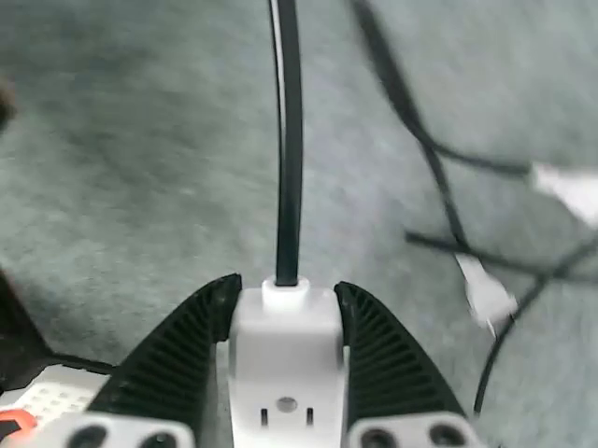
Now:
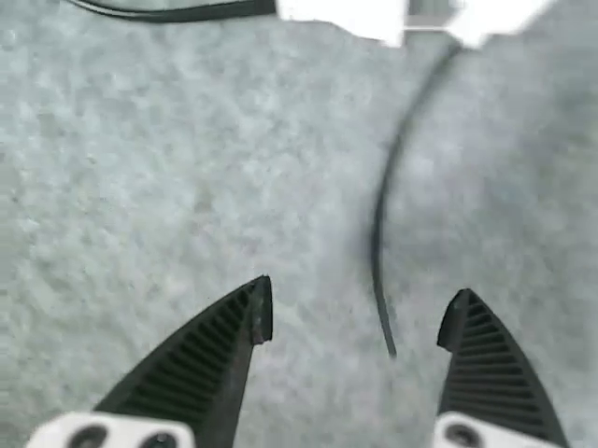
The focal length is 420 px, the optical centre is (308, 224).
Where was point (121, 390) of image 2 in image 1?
on the gripper
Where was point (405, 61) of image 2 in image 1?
[568, 238]
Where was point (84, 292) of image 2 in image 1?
hidden
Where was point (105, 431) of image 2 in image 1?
on the gripper
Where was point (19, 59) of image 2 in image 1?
[348, 155]
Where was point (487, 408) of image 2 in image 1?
on the gripper
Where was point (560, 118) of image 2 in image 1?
out of view
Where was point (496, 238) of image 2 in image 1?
[564, 354]
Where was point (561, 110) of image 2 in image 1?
out of view
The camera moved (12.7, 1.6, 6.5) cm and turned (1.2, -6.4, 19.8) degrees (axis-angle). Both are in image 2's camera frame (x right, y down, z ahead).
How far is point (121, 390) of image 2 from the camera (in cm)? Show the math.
Same point in image 1: it moves with the camera, so can't triangulate
Depth by eye ≈ 8.2 cm
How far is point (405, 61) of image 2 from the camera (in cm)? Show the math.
Same point in image 1: (568, 238)
Lens distortion: small
With the camera's turn undone = (568, 238) rotated by (-1.2, 6.4, -19.8) degrees = (626, 144)
Shift in x = 626 − 405 = 221 px
Pixels from centre = 626 − 308 = 318 px
Depth = (focal length × move right − pixels from centre × move ahead) ÷ shift = (420 × 12.7 − 318 × 6.5) ÷ 221 = (5334 − 2067) ÷ 221 = 3267 ÷ 221 = 14.8 cm
